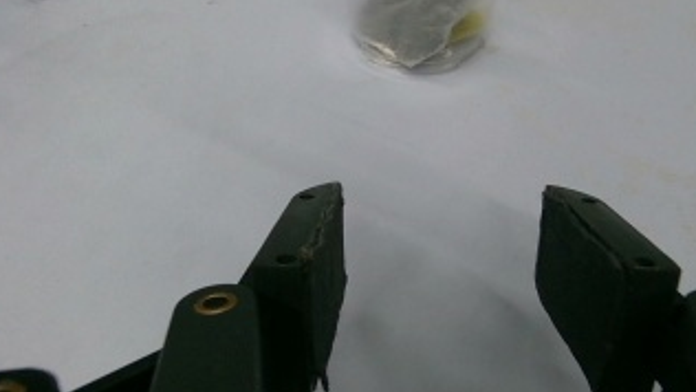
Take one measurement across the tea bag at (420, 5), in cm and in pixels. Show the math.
Real span ≈ 4.2 cm
Opposite edges: (364, 5), (487, 5)
Span in the image = 487 − 364 = 123 px
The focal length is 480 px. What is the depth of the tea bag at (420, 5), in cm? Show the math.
Distance = focal length × real span ÷ span in the image = 480 × 4.2 ÷ 123 = 16.4 cm
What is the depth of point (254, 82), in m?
0.162
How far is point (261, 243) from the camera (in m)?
0.129
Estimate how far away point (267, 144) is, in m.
0.147
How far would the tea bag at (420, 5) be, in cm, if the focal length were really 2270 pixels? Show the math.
Distance = focal length × real span ÷ span in the image = 2270 × 4.2 ÷ 123 = 77.5 cm
